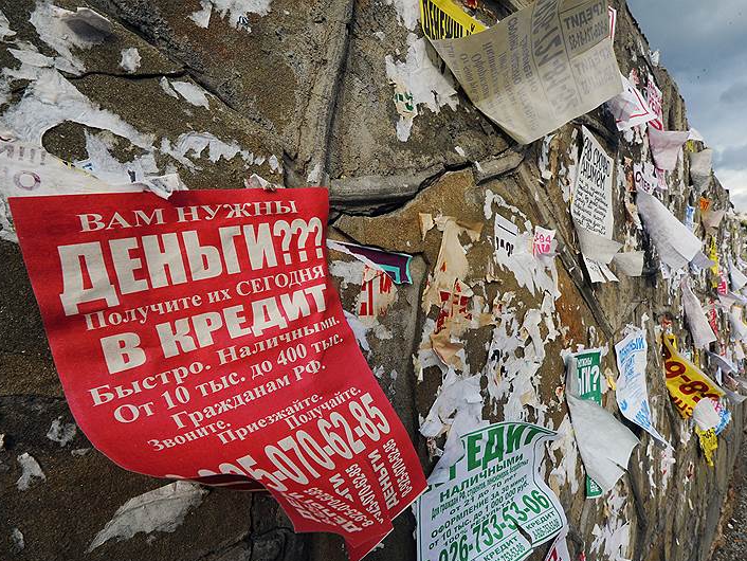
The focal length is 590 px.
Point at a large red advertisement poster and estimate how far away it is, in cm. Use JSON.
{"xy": [220, 350], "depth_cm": 43.9}
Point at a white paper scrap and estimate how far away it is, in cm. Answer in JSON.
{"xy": [151, 512], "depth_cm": 43.5}
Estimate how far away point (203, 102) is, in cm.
45.6
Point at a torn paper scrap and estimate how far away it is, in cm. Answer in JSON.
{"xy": [594, 207], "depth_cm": 89.0}
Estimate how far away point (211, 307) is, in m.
0.437
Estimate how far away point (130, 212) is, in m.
0.413
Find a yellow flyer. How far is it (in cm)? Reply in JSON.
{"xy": [685, 379], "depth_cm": 123.9}
